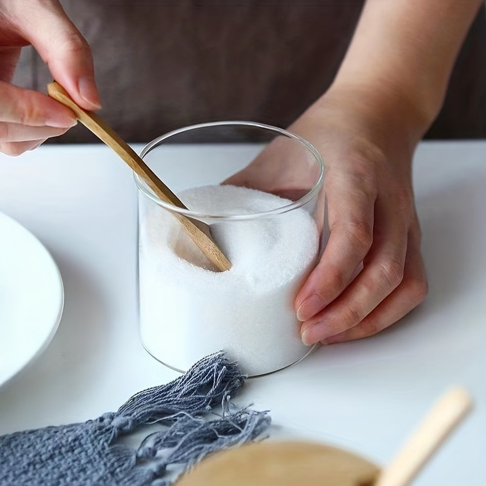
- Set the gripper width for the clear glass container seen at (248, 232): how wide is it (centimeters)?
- The clear glass container seen at (248, 232): about 8.2cm.
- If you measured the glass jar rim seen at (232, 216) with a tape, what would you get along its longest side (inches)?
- My estimate is 3.3in.
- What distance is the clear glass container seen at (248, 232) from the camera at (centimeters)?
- Depth: 54.7cm.
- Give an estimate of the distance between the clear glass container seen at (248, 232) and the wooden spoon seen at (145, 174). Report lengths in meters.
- Estimated: 0.053m.
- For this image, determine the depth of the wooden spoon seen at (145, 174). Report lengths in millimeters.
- Maybe 551mm.
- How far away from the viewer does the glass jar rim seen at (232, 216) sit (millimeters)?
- 528mm, roughly.
